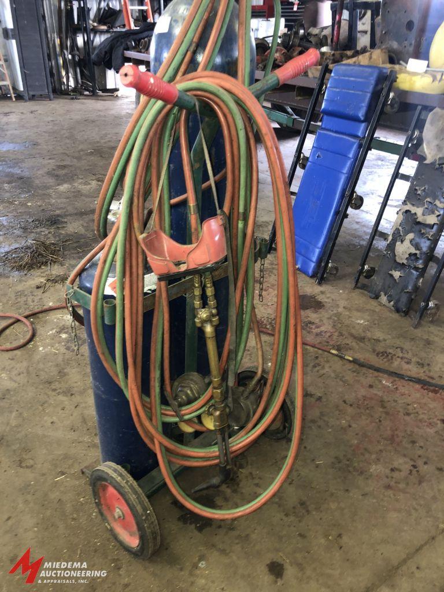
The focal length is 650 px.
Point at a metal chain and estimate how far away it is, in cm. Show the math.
Pixel: (73, 320)
Endpoints: (69, 291), (77, 355)
Size in pixels = √((77 − 69)² + (355 − 291)²) = 64 px
Real size ≈ 14.4 cm
Distance = focal length × real size ÷ size in pixels = 650 × 14.4 ÷ 64 = 146.2 cm
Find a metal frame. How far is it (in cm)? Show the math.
Pixel: (353, 178)
Endpoints: (318, 281), (392, 72)
Size in pixels = √((392 − 318)² + (281 − 72)²) = 222 px
Real size ≈ 90.6 cm
Distance = focal length × real size ÷ size in pixels = 650 × 90.6 ÷ 222 = 265.3 cm
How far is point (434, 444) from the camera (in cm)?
190.1
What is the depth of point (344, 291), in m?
2.771
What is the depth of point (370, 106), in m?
2.533
